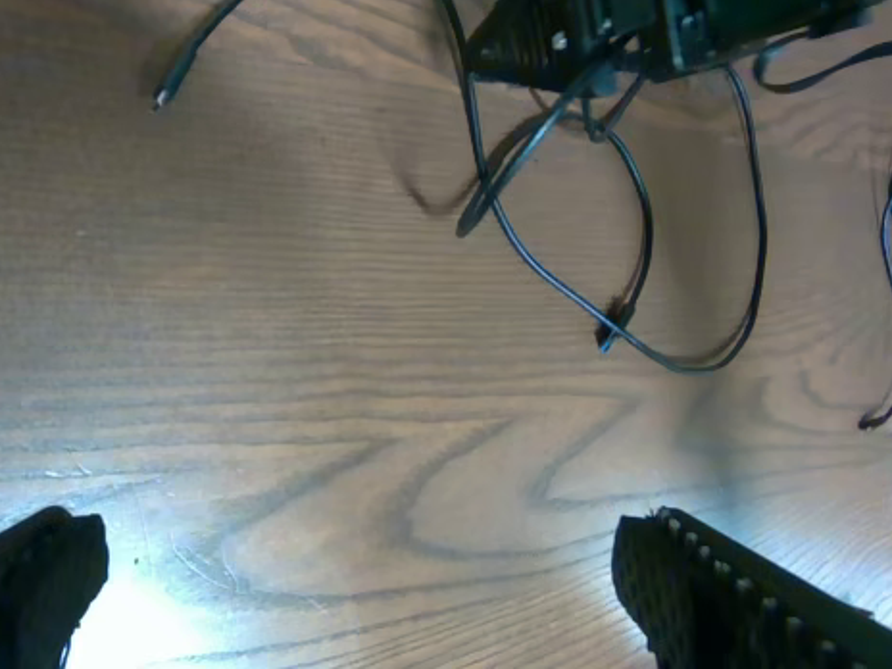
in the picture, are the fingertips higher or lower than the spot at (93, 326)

Lower

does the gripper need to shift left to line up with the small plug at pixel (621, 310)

No

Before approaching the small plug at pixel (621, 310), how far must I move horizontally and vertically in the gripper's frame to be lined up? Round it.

0.17 meters to the right; 0.10 meters down

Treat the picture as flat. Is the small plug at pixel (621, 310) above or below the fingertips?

Above

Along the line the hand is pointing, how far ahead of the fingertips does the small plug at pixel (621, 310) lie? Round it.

About 0.30 meters

